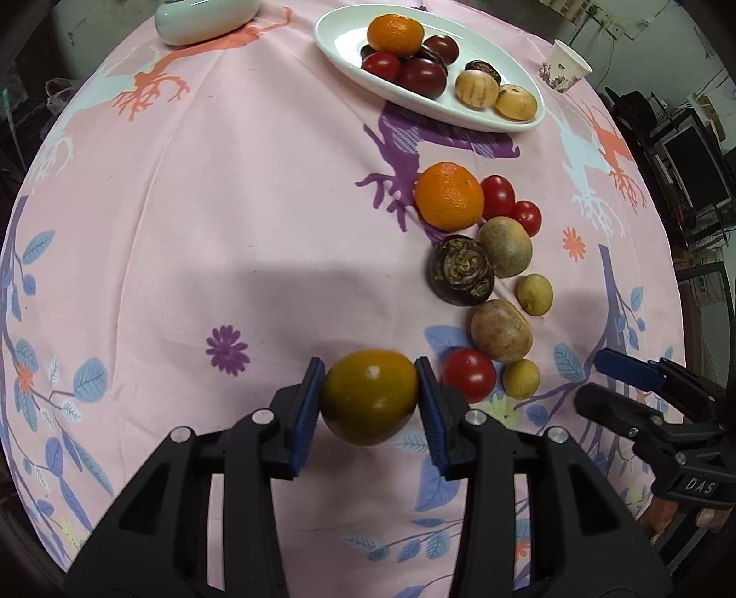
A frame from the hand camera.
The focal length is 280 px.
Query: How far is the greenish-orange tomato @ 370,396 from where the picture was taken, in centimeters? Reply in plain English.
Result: Looking through the camera, the greenish-orange tomato @ 370,396 is about 9.5 cm away.
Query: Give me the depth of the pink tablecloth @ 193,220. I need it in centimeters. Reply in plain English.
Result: The distance from the camera to the pink tablecloth @ 193,220 is 14.8 cm.
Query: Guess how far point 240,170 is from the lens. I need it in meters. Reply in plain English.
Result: Measured from the camera, point 240,170 is 0.161 m away.
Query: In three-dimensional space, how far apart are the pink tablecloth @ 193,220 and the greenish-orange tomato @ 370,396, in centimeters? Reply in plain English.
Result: The straight-line distance between the pink tablecloth @ 193,220 and the greenish-orange tomato @ 370,396 is 14.7 cm.
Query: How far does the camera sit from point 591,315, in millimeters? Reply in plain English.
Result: The range from the camera to point 591,315 is 198 mm.
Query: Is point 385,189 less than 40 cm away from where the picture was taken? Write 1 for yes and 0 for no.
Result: 1
